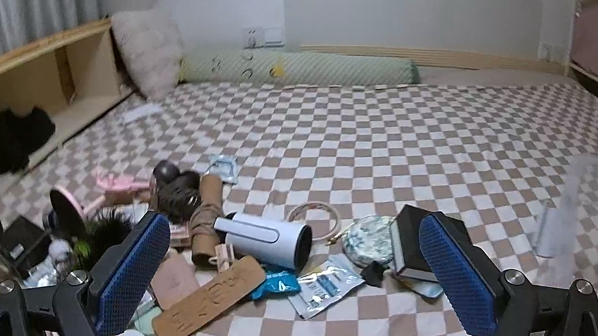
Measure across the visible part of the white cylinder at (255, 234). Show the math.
True size ≈ 14.5 cm
Opposite edges: (214, 224), (310, 249)
Size in the image = √((310 - 214)² + (249 - 224)²) = 99 px
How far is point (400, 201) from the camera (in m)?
0.50
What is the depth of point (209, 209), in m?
0.45
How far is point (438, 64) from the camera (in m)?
1.11
